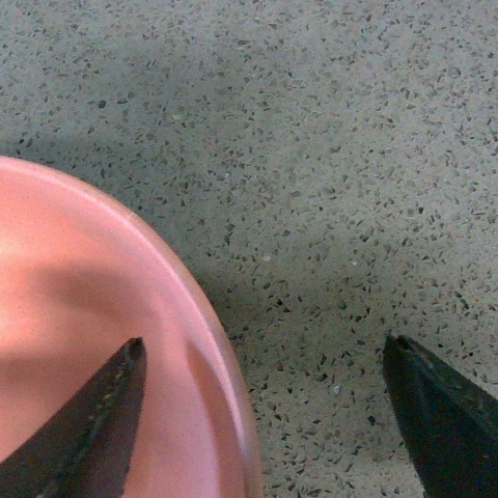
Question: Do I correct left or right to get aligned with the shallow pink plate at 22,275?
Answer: left

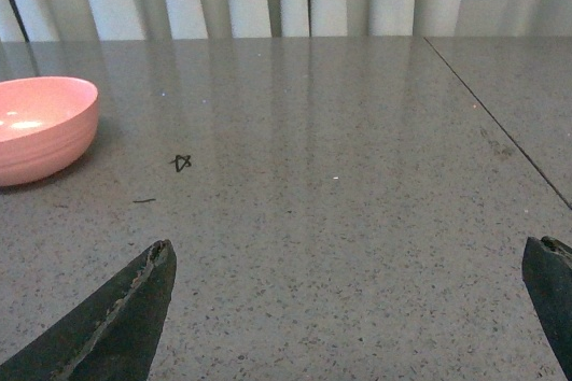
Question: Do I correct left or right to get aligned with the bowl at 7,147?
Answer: left

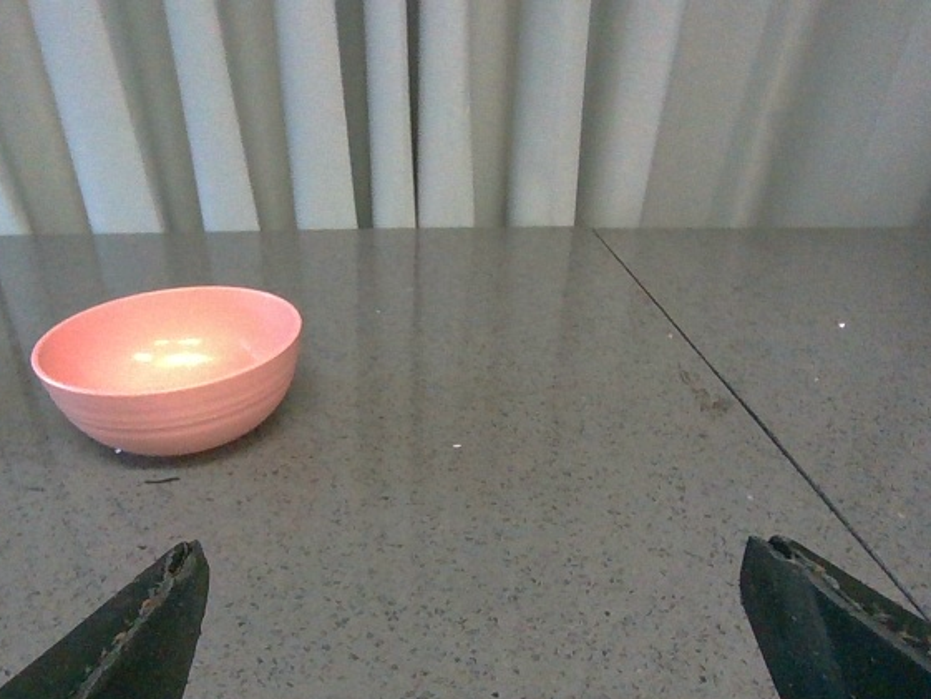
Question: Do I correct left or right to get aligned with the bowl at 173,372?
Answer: left

